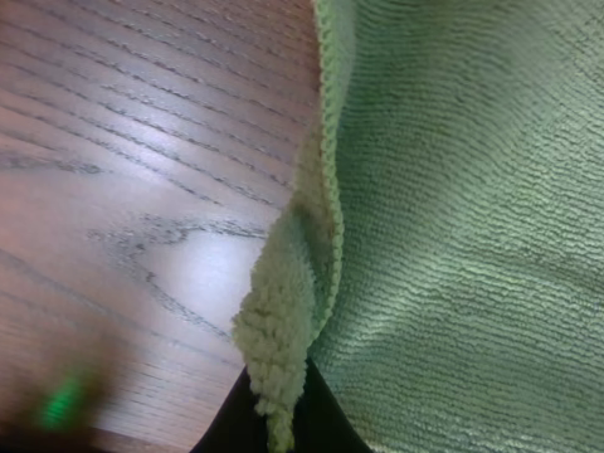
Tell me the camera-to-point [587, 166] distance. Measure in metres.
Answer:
0.146 metres
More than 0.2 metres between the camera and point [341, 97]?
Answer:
No
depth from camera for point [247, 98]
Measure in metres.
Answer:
0.140 metres
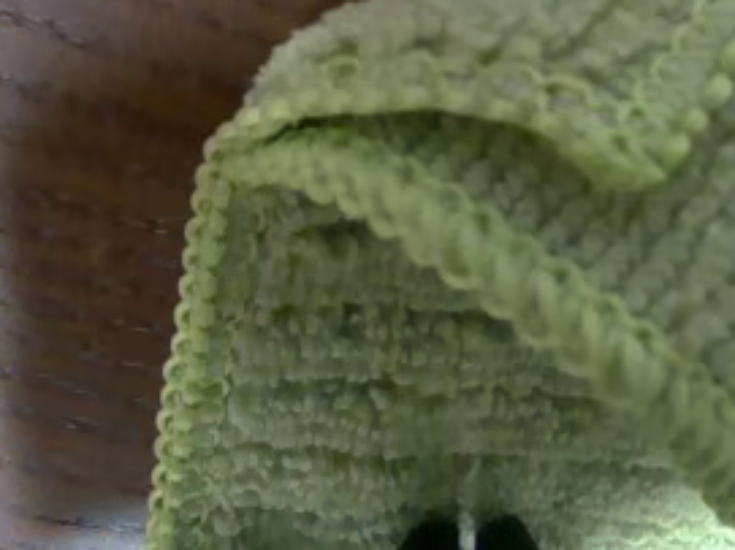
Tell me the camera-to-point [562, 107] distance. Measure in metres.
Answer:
0.064 metres
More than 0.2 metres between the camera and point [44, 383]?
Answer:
No
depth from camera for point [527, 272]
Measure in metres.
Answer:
0.066 metres
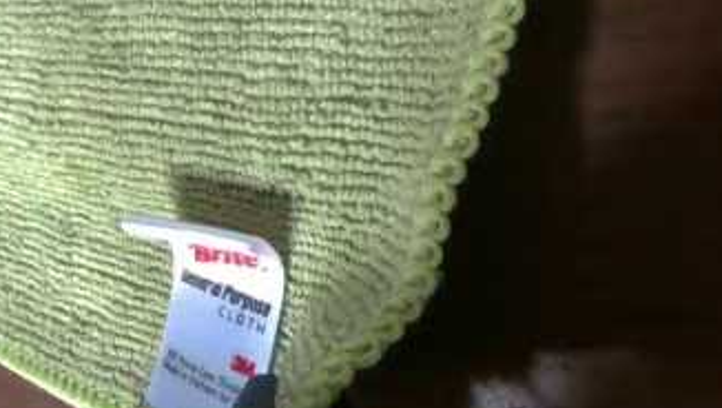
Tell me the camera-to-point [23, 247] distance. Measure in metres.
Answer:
0.127 metres
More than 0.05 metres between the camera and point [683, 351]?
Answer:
Yes
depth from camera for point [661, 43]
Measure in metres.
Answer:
0.075 metres
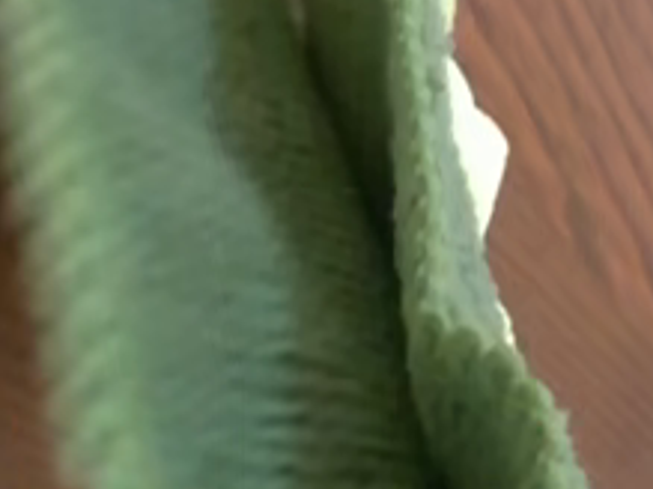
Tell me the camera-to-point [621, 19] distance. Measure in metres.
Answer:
0.270 metres
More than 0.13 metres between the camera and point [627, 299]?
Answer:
Yes
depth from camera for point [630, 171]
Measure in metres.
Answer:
0.281 metres
